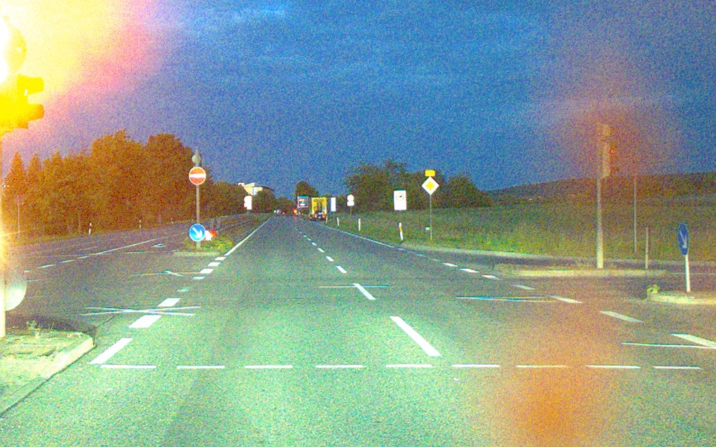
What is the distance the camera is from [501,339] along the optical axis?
12143mm

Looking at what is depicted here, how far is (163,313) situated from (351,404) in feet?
24.6

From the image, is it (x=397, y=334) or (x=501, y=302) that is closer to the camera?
(x=397, y=334)

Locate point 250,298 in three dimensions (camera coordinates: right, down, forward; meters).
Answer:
(-1.94, 1.29, 17.56)

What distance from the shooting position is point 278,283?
21326mm

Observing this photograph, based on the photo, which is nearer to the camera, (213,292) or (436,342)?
(436,342)

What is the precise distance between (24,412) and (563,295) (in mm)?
13452

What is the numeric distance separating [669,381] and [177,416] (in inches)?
184

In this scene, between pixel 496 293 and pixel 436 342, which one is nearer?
pixel 436 342

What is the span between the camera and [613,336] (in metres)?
12.8

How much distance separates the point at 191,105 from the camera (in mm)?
34491

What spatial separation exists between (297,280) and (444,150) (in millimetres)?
24899

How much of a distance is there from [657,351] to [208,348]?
16.8ft

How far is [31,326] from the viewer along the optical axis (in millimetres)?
13013

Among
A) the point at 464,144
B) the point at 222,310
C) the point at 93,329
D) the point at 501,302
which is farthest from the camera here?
the point at 464,144

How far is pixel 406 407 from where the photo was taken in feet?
25.6

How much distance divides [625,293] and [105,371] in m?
13.0

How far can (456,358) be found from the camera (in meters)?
10.5

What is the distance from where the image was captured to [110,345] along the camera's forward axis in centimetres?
1103

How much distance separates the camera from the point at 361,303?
16730mm

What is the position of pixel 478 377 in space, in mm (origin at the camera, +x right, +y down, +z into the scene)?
(1123, 1376, 9312)

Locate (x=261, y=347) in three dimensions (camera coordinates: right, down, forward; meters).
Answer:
(-1.10, 1.34, 11.12)

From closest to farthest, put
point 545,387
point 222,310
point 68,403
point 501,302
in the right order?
point 68,403, point 545,387, point 222,310, point 501,302
